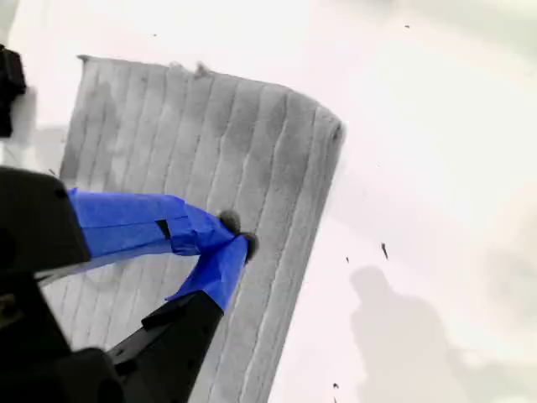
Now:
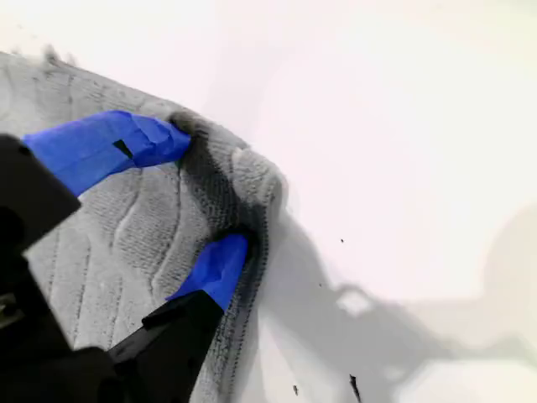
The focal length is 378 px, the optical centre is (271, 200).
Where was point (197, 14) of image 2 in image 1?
[294, 46]
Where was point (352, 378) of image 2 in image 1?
[383, 243]
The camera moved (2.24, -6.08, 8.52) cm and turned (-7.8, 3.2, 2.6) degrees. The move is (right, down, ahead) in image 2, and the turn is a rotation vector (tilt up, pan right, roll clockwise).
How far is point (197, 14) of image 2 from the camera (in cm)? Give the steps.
Match in image 1: (294, 46)
Lens distortion: small
With the camera's turn undone = (294, 46) rotated by (7.8, -3.2, -2.6) degrees = (265, -18)
Disparity in x = 265 - 197 = 68 px
Pixels from centre = 265 - 271 = -6 px
Depth = (focal length · move right - pixels from centre · move ahead) / disparity = (378 · 2.24 - (-6) · 8.52) / 68 = (846.72 - (-51.12)) / 68 = 897.84 / 68 = 13.2 cm
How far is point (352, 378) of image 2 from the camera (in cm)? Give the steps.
Match in image 1: (383, 243)
Lens distortion: small
With the camera's turn undone = (383, 243) rotated by (7.8, -3.2, -2.6) degrees = (360, 187)
Disparity in y = 187 - 378 = -191 px
Pixels from centre = 187 - 200 = -13 px
Depth = (focal length · move down - pixels from centre · move ahead) / disparity = (378 · (-6.08) - (-13) · 8.52) / (-191) = (-2298.24 - (-110.76)) / (-191) = -2187.48 / (-191) = 11.5 cm
